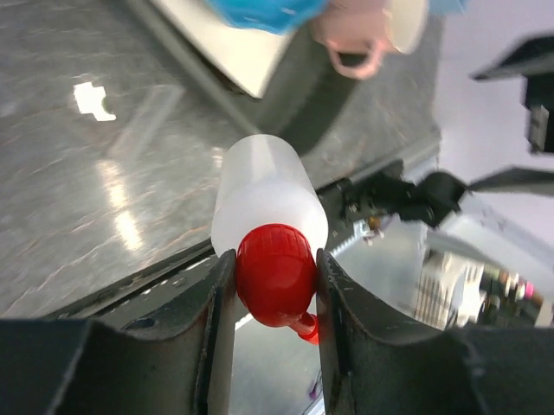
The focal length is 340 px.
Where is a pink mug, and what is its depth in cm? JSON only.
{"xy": [372, 28], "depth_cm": 33.8}
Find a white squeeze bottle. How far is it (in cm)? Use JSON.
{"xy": [270, 218], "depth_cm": 15.0}
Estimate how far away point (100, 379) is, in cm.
5.4
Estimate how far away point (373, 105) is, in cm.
55.9
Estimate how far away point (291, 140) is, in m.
0.393
